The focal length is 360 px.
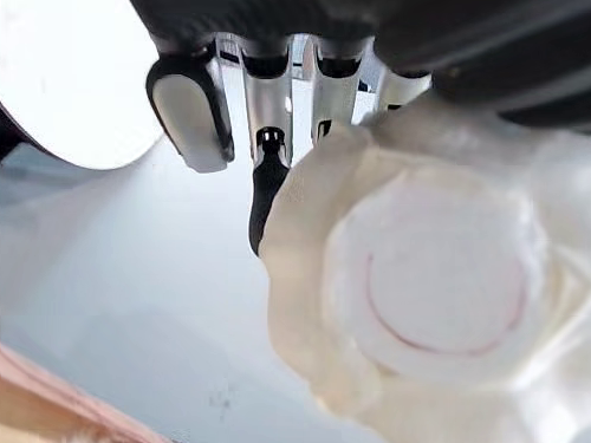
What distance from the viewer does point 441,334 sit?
2.31 inches

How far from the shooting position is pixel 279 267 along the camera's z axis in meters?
0.075

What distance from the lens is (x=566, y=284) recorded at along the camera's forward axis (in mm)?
54

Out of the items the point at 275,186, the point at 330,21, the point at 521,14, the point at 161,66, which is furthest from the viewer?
the point at 275,186

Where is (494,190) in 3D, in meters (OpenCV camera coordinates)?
(0.031, -0.005, 0.054)

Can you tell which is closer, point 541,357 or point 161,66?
point 541,357

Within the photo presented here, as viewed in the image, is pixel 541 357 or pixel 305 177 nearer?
pixel 541 357

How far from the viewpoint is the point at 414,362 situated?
0.199 feet

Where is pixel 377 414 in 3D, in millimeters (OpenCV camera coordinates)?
(15, 36, 65)

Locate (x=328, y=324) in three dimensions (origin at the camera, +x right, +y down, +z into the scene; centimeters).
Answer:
(0.6, 1.9, 6.6)

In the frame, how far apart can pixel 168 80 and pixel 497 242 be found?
0.269 ft

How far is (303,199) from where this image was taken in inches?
3.05

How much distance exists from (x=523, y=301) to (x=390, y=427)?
0.032m

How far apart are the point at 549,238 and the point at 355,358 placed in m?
0.038

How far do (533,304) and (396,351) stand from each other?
0.077 feet

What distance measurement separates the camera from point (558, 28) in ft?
0.133

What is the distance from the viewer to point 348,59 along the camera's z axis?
0.288ft

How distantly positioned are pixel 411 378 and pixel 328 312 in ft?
0.061

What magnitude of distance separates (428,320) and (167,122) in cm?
8.6

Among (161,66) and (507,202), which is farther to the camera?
(161,66)

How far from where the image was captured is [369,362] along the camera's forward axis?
0.063m

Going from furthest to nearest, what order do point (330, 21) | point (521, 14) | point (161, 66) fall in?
point (161, 66) → point (330, 21) → point (521, 14)

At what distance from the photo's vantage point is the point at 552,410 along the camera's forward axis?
0.054 m
